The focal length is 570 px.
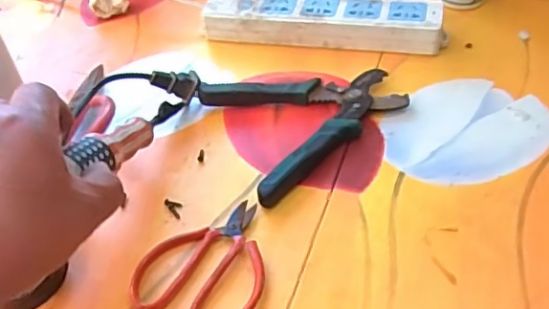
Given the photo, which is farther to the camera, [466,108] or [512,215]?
[466,108]

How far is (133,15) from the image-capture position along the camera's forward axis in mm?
627

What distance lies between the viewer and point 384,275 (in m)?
0.363

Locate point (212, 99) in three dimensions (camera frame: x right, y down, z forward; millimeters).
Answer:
(-53, -48, 491)

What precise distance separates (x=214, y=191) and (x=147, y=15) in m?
0.281

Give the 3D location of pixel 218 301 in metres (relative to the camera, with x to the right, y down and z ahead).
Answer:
(-0.035, 0.092, 0.356)

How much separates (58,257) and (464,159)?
295 millimetres

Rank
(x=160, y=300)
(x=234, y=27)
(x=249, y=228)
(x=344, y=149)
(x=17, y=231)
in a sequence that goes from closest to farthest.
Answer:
(x=17, y=231), (x=160, y=300), (x=249, y=228), (x=344, y=149), (x=234, y=27)

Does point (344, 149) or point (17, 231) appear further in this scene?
point (344, 149)

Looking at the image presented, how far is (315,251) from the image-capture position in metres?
0.380

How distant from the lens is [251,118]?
48.8 centimetres

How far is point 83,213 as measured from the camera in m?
0.303

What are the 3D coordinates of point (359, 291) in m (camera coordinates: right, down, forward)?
(0.053, 0.086, 0.356)

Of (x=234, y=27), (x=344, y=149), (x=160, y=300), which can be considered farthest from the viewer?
(x=234, y=27)

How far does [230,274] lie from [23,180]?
0.148 metres

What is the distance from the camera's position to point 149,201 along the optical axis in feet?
1.405

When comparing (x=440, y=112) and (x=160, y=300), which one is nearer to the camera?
(x=160, y=300)

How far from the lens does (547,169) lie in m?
0.422

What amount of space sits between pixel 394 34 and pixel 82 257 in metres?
0.327

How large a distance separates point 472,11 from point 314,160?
0.885 ft

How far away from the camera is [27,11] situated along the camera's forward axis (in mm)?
653

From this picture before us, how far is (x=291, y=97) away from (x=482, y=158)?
0.535 ft

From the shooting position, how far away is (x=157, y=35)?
59.8 cm
